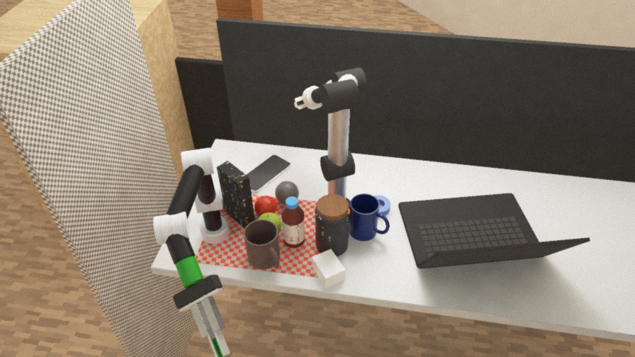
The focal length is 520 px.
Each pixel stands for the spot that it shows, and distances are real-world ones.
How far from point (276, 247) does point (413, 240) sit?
0.356 meters

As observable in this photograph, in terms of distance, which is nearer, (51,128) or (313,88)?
(51,128)

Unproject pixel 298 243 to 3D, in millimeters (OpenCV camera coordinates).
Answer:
(-48, 166, 1316)

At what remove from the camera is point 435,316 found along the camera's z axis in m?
2.226

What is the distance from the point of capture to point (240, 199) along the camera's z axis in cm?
129.5

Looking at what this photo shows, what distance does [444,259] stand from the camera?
116.0cm

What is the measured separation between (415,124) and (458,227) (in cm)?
47.2

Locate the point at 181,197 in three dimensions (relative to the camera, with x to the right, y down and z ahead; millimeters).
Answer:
(-277, 40, 1045)

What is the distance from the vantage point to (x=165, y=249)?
4.353ft

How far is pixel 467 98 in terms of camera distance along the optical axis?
1.610 metres

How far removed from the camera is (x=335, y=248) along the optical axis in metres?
1.274

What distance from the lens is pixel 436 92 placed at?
1613 mm

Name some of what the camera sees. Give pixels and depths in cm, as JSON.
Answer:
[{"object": "phone", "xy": [267, 172], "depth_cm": 152.6}, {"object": "box", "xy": [236, 193], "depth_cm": 129.6}, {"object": "laptop", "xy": [473, 231], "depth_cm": 134.7}, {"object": "mug", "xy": [366, 222], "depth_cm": 129.2}]

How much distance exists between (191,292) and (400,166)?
0.793 meters

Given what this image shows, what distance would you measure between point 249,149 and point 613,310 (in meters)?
1.066

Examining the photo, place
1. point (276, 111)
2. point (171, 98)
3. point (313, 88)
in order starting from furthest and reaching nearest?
1. point (171, 98)
2. point (276, 111)
3. point (313, 88)

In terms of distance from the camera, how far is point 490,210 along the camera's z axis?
139.9 cm

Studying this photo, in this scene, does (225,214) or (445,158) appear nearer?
(225,214)
